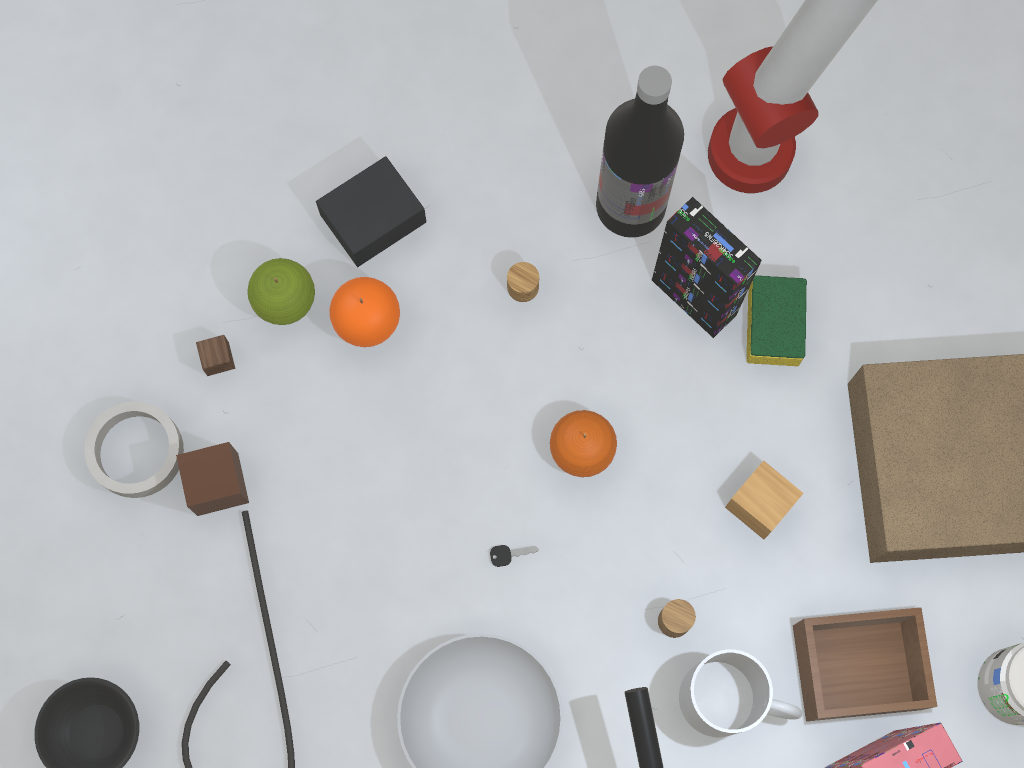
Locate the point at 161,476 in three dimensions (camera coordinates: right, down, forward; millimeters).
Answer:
(-356, 94, 1589)

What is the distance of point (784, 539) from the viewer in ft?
5.233

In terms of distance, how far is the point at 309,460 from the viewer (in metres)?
1.617

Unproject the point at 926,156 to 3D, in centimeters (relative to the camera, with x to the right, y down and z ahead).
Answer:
(45.0, -24.7, 170.2)

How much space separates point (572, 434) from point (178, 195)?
509 millimetres

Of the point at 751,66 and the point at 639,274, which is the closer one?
the point at 751,66

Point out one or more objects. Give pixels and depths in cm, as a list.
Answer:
- block (215, 355): 161.5 cm

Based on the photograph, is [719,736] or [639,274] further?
[639,274]

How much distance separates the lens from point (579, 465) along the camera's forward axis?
1563mm

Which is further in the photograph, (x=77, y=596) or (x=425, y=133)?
(x=425, y=133)

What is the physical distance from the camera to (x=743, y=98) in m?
1.543

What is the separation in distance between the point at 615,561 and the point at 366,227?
432 mm

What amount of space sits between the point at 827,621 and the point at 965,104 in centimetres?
60.6

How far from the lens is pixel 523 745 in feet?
5.040

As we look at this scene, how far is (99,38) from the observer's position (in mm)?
1740

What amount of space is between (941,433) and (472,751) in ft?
1.830

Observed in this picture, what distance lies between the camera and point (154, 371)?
1.642 meters

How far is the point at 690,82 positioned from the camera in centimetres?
172.5
